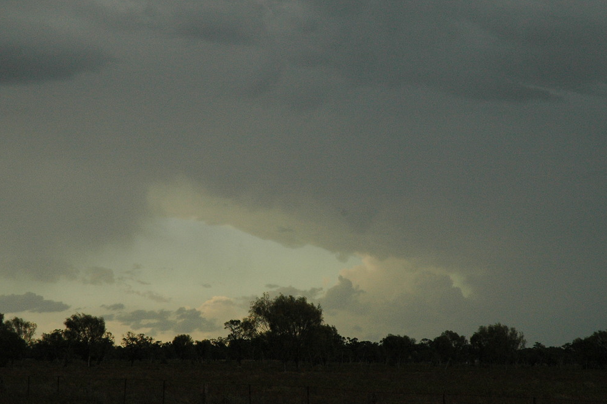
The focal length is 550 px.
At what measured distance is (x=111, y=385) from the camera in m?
47.0

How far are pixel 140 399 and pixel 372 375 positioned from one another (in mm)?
44491

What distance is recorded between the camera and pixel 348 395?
3696cm

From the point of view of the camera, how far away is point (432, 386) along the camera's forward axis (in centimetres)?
5012

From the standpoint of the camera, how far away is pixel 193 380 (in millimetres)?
56716

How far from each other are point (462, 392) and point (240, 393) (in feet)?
58.1

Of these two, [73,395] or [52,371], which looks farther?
[52,371]

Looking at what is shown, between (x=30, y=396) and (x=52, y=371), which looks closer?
(x=30, y=396)

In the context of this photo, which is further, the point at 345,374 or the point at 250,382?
the point at 345,374

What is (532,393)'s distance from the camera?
41095 millimetres

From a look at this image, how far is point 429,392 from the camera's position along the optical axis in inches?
1706

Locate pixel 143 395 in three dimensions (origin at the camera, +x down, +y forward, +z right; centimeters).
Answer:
(1223, 3517, -1005)

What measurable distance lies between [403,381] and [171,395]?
3219 centimetres

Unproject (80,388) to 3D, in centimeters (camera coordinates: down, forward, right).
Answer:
(1421, 4253, -1692)

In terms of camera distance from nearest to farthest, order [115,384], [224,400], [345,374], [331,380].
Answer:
[224,400], [115,384], [331,380], [345,374]

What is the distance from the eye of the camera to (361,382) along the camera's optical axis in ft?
175

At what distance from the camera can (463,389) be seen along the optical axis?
4633 centimetres

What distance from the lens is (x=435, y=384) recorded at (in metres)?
53.9

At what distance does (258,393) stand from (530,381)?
123 ft

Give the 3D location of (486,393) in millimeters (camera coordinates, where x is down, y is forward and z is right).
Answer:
(14548, 41205, 13865)

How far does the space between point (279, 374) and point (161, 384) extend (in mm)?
28848

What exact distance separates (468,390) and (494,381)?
1831cm

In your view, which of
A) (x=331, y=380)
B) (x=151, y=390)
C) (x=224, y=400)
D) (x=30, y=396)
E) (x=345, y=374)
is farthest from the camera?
(x=345, y=374)
